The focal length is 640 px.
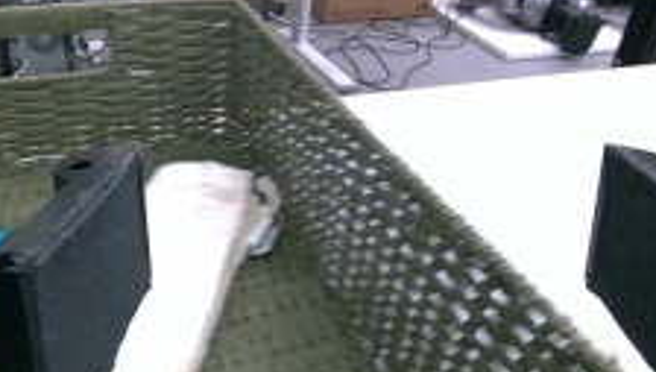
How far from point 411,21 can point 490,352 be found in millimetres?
2643

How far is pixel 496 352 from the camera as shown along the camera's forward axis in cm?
23.9

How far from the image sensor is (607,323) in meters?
0.389

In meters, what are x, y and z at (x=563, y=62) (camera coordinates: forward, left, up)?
(2.485, -0.919, 0.483)

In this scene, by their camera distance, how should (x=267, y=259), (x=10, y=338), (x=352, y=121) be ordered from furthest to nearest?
(x=267, y=259) > (x=352, y=121) > (x=10, y=338)

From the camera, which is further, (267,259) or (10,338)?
(267,259)

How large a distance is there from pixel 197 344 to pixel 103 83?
0.709ft

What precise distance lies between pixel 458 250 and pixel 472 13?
2735 millimetres

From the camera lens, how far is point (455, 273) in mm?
255

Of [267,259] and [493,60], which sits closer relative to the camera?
[267,259]

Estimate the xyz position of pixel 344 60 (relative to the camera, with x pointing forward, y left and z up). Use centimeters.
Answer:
(233.7, -5.8, 46.8)

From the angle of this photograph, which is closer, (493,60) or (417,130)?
(417,130)

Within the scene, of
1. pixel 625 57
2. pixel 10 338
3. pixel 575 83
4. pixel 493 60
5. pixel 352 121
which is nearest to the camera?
pixel 10 338

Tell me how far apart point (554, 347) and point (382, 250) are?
0.351ft

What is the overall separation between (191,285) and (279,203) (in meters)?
0.096

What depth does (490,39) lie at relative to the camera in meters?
2.560

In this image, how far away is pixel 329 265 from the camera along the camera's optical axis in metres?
0.362

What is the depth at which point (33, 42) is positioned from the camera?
5.194ft

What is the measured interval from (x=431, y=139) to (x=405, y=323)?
285 millimetres

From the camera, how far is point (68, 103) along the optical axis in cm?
43.5

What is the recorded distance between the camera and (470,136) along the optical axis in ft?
1.865

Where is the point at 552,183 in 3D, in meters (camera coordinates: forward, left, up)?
(0.517, -0.180, 0.003)

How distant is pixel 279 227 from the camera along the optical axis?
41.2 cm
